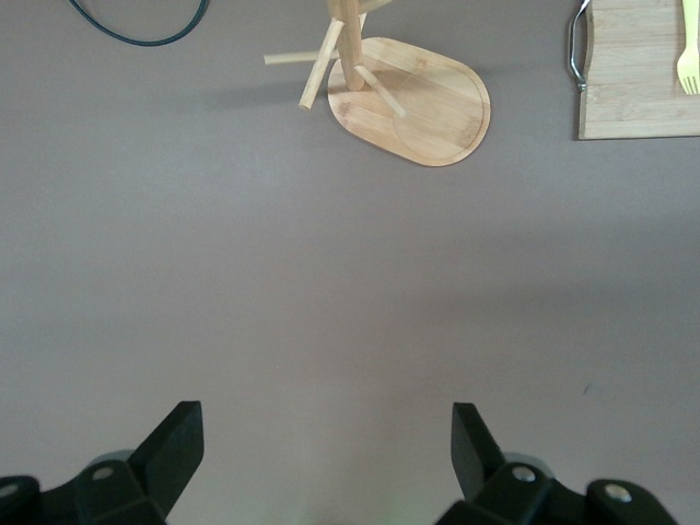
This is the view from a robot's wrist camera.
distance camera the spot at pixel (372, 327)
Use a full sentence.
The range from the camera to the spot at pixel (372, 327) is 621 millimetres.
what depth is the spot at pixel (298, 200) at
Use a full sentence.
From the viewpoint of this photo, the spot at pixel (298, 200) is 593 millimetres away.
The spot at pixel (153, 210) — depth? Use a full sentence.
The spot at pixel (153, 210) lies at roughly 602 millimetres from the camera.
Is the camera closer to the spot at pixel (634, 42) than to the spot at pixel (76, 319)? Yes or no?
Yes
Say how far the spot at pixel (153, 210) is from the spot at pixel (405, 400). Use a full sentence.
The segment joining the spot at pixel (153, 210) and the spot at pixel (405, 400) has a length of 461 millimetres.
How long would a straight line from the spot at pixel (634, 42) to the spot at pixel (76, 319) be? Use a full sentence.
The distance of the spot at pixel (634, 42) from the spot at pixel (76, 319) is about 859 millimetres.
